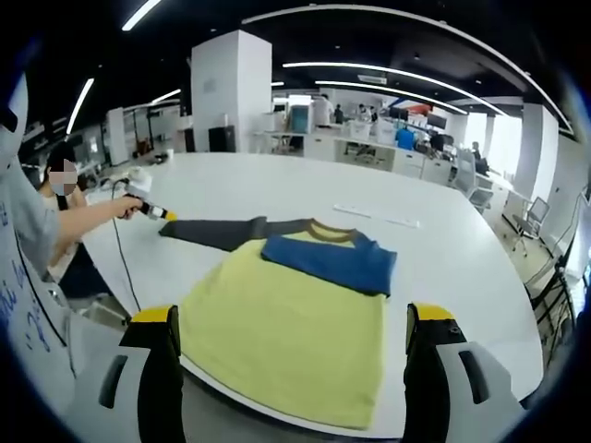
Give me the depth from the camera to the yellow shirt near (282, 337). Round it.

The camera is separated from the yellow shirt near (282, 337) by 27 cm.

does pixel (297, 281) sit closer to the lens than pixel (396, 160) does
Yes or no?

Yes.

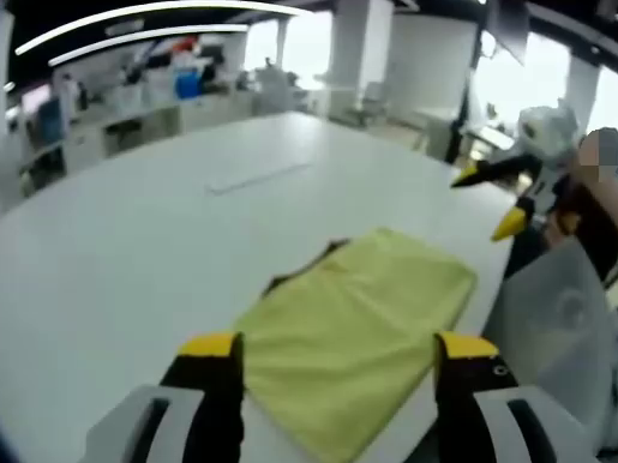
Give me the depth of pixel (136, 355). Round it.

The camera is separated from pixel (136, 355) by 24 cm.

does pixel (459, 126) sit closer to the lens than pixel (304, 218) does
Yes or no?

No.

